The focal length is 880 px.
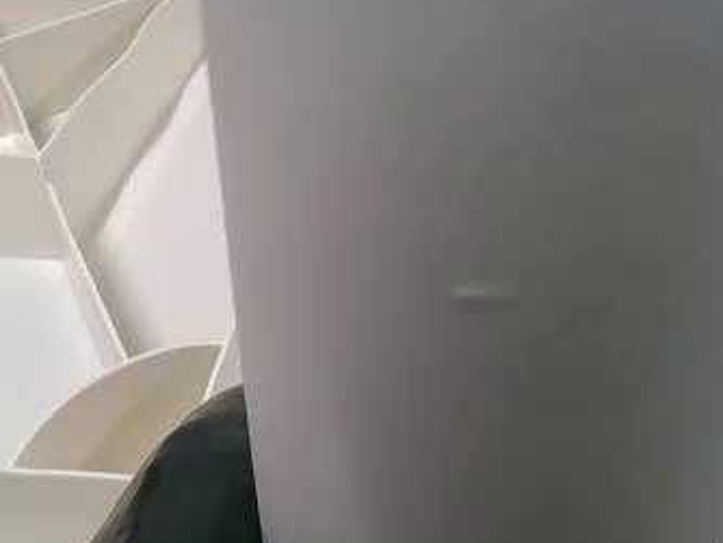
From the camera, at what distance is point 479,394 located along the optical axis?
0.166ft

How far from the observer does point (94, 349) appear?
0.776ft

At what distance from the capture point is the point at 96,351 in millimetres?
236

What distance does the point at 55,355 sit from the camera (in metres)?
0.235

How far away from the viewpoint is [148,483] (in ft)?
0.215

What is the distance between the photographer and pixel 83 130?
317mm

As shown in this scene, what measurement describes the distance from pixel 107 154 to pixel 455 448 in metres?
0.292

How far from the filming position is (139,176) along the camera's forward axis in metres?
0.323

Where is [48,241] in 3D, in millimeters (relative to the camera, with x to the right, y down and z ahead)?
(-98, -9, 277)

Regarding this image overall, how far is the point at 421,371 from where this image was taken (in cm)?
5.1

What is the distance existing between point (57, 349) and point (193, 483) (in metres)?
0.186

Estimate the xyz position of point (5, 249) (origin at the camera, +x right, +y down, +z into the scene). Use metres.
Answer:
(-0.111, -0.007, 0.276)

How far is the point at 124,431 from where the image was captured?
0.597 feet

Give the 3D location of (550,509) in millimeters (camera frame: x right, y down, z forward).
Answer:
(11, 14, 52)
